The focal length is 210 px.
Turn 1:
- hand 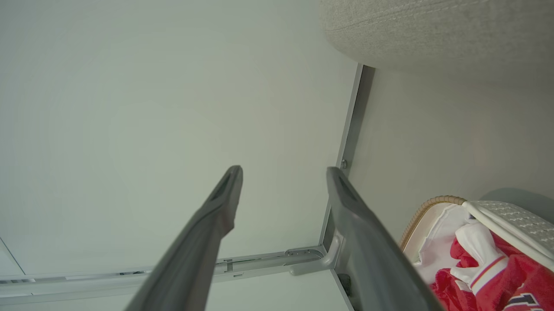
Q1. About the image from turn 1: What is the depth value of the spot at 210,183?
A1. 0.724 meters

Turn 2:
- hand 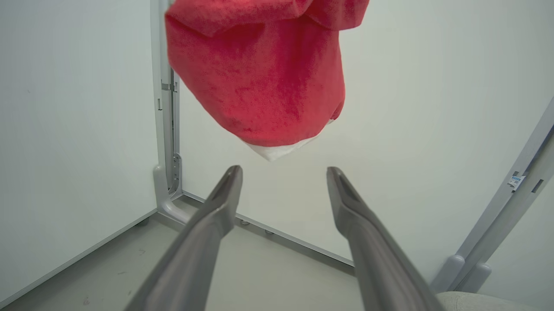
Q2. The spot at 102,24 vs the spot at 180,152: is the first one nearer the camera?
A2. yes

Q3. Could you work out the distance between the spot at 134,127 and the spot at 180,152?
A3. 0.245 meters

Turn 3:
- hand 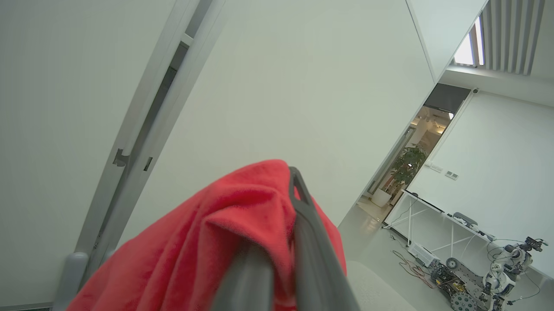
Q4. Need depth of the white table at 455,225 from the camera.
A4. 2.697 meters

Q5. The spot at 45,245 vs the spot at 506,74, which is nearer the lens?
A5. the spot at 45,245

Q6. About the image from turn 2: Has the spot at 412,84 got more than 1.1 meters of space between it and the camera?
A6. no

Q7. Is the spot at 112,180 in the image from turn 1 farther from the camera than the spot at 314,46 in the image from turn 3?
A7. yes

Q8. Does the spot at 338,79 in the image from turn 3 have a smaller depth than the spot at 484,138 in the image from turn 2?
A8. no

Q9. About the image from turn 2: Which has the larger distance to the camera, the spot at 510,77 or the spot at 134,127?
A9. the spot at 134,127

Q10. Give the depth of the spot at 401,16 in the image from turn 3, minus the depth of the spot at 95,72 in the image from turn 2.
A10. 0.192 meters

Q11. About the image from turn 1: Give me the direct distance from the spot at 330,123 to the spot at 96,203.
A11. 0.808 meters

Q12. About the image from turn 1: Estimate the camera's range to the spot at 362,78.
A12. 0.759 meters

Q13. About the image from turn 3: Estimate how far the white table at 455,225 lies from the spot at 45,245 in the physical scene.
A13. 3.723 meters

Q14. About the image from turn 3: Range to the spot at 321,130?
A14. 0.708 meters

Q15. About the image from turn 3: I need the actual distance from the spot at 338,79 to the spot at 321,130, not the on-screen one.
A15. 0.169 meters

